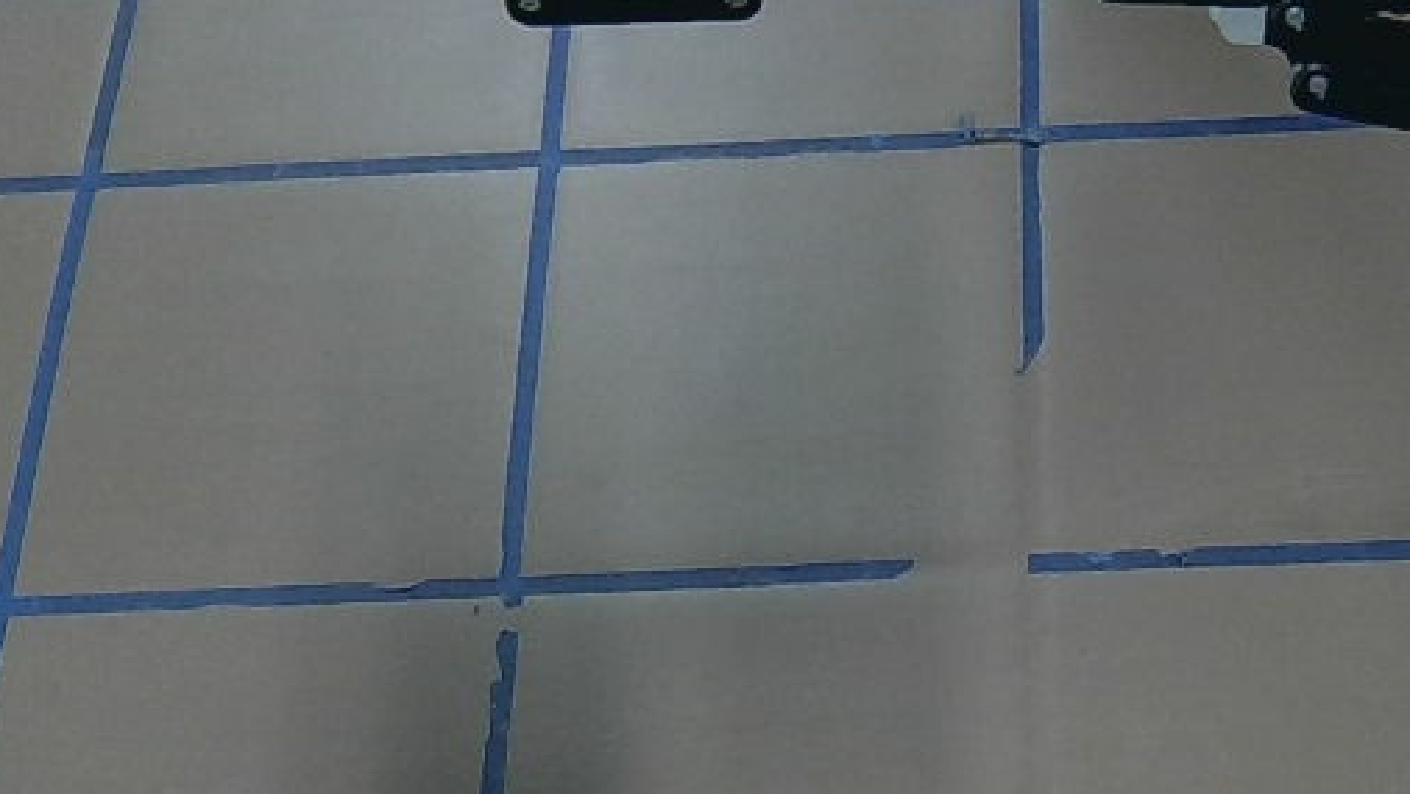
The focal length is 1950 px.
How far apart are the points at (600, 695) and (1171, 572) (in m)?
0.261
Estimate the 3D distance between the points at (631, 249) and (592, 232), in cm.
2.3
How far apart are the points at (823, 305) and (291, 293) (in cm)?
26.8
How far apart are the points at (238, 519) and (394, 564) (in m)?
0.080
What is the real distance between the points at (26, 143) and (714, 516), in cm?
44.2
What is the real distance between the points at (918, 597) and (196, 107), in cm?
48.5
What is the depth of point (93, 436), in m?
0.943
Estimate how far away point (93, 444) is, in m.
0.942
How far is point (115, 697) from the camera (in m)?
0.878
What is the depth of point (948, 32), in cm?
100.7
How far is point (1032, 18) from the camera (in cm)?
100.8
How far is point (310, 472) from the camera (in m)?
0.928
